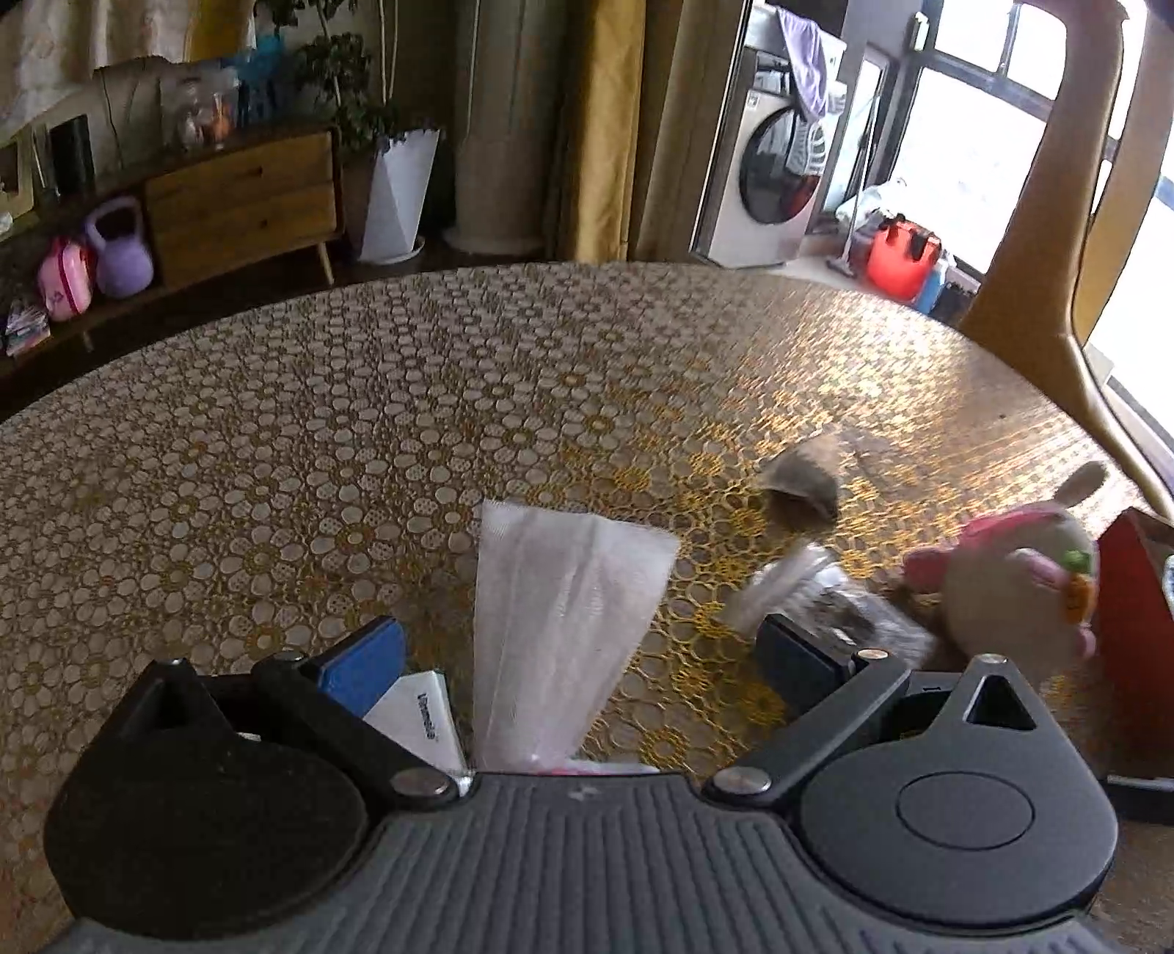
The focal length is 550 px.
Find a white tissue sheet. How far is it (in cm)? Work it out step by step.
Location: (566, 624)
Endpoints: (473, 634), (637, 649)
Size in the image = sqrt((637 - 473)^2 + (649 - 634)^2) = 165 px
Actual size ≈ 6.5 cm
Distance = focal length * actual size / size in the image = 550 * 6.5 / 165 = 21.7 cm
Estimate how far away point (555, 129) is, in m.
1.307
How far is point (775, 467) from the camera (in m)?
0.281
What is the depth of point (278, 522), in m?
0.243
